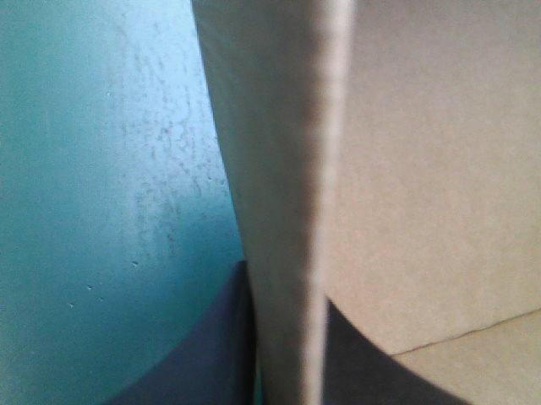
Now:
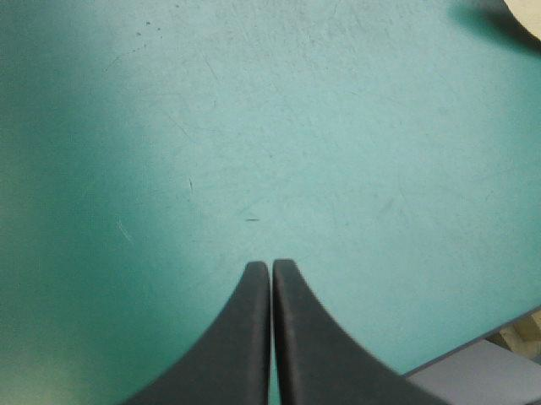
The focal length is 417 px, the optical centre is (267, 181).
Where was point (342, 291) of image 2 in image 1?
out of view
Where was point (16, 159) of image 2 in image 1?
out of view
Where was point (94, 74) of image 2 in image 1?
out of view
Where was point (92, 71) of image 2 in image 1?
out of view
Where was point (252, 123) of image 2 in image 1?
out of view
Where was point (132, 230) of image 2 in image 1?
out of view
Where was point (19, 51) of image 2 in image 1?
out of view
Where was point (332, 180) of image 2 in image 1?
out of view
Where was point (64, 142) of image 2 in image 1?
out of view
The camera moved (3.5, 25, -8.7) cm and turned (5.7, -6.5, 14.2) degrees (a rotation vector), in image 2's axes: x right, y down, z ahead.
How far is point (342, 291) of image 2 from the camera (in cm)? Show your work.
In image 1: out of view, so can't triangulate
Estimated depth ≈ 28.7 cm
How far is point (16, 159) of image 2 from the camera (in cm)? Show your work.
In image 1: out of view, so can't triangulate
Estimated depth ≈ 30.2 cm
